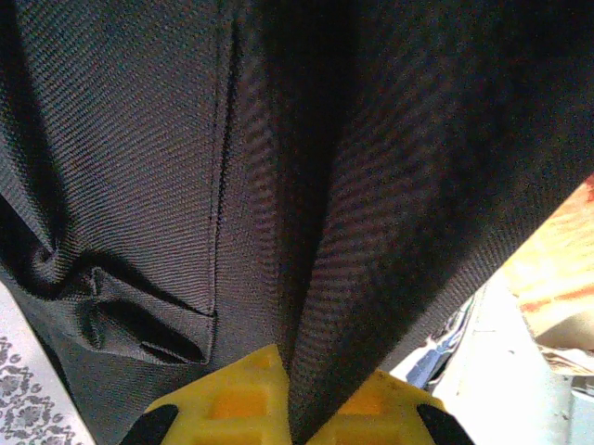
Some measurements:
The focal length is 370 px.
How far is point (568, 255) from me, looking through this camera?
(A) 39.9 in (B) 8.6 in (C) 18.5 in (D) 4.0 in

D

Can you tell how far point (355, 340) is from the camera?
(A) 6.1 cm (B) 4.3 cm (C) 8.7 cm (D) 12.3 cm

A

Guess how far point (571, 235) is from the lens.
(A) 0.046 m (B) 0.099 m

B

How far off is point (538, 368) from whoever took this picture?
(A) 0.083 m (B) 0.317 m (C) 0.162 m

C

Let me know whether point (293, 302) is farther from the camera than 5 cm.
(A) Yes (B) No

A

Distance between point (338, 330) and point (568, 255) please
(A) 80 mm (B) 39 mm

A

